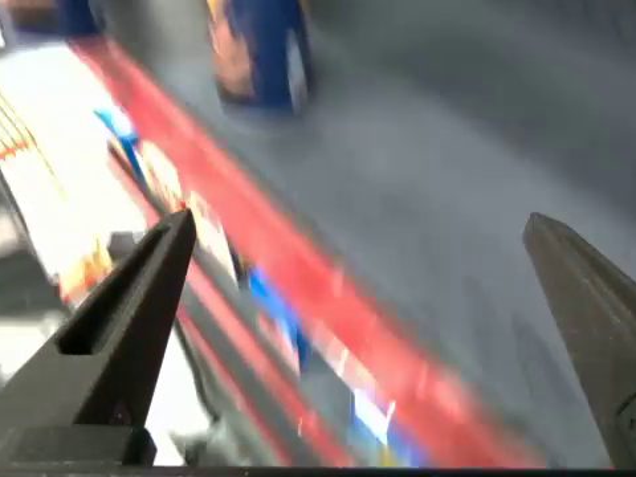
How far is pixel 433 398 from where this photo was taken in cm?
19.1

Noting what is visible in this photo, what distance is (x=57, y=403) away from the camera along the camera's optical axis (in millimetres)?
68

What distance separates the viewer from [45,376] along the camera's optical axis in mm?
72

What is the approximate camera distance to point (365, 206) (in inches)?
9.80

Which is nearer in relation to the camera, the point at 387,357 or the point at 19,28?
the point at 387,357

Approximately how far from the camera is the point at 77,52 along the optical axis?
34.9cm

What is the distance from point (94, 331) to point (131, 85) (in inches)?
11.55

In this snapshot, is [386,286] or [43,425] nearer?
[43,425]

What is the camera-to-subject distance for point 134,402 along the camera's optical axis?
85mm

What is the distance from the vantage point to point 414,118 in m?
0.285

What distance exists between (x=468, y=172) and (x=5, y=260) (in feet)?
1.311

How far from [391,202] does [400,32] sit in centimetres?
17.8

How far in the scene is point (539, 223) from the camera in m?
0.111

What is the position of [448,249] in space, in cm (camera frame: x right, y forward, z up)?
(6.9, 22.7, -0.6)

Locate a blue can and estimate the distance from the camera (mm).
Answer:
[257,53], 250 mm

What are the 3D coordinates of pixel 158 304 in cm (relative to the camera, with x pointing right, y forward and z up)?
(-3.5, 9.7, -1.5)

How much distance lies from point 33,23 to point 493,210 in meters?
0.352

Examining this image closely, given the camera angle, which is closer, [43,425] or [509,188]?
[43,425]
